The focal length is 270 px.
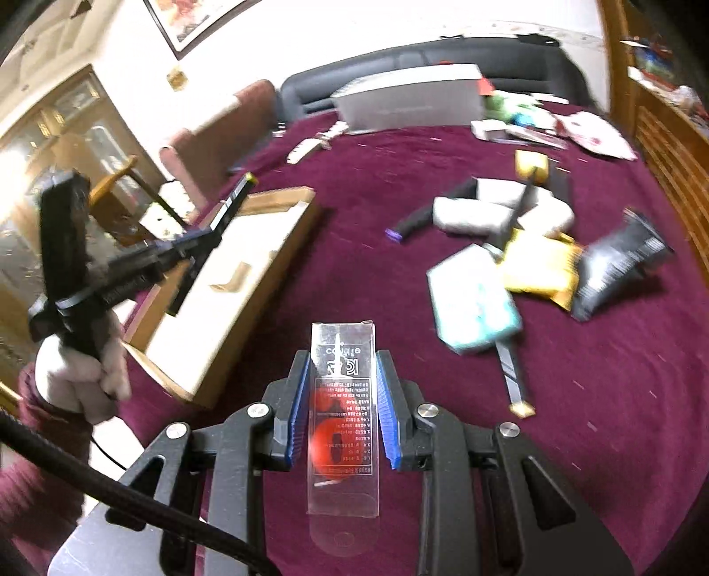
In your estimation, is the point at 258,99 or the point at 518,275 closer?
the point at 518,275

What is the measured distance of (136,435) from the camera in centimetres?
24.8

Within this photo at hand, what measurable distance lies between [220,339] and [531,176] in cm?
36.8

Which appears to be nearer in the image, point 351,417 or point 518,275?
point 351,417

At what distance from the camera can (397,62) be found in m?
1.04

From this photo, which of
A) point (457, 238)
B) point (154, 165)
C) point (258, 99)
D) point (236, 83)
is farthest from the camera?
point (154, 165)

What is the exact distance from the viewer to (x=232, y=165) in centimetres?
141.6

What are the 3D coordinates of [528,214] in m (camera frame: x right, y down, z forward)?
(0.179, -0.073, 0.209)

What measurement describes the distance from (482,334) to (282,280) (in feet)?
0.74

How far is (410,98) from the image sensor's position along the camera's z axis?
15.54 inches

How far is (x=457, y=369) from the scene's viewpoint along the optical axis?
7.47 inches

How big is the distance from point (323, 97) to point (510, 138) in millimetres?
1388

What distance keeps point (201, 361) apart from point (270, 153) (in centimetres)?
53.9

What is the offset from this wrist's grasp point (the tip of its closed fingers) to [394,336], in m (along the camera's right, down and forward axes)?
(0.044, 0.002, 0.097)

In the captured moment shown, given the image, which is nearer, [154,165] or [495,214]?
[495,214]

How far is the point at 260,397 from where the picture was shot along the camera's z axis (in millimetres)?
233

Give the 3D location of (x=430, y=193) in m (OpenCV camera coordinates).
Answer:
(0.115, -0.124, 0.320)

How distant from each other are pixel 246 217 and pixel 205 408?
32.3 cm

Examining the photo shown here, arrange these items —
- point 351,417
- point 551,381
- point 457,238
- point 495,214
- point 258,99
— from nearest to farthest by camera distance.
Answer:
1. point 351,417
2. point 551,381
3. point 495,214
4. point 457,238
5. point 258,99

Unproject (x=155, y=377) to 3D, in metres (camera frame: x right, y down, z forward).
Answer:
(-0.195, 0.091, 0.230)

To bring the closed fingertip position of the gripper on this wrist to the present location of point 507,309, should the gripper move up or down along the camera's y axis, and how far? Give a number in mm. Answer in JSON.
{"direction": "up", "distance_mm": 24}

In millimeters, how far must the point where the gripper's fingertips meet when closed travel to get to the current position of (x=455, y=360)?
111

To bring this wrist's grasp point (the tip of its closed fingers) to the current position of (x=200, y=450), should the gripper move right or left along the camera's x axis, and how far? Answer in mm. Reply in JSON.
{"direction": "left", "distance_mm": 41}

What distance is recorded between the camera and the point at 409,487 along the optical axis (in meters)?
0.15

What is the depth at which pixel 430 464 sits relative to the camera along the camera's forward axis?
0.06 m

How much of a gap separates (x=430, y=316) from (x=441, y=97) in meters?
0.41

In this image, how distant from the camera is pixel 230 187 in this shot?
554mm
